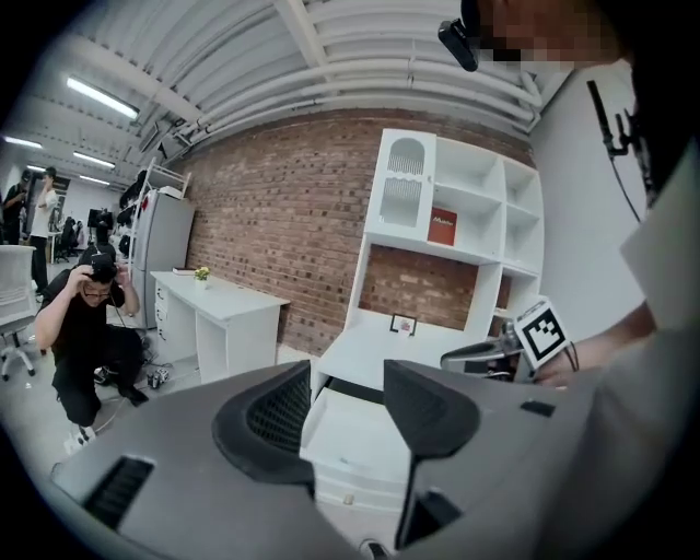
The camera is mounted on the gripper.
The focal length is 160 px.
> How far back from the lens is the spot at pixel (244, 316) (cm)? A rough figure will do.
It's 84 cm away.
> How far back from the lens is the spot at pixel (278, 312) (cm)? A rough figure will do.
It's 117 cm away.
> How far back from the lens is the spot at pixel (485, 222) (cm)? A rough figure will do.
It's 82 cm away.
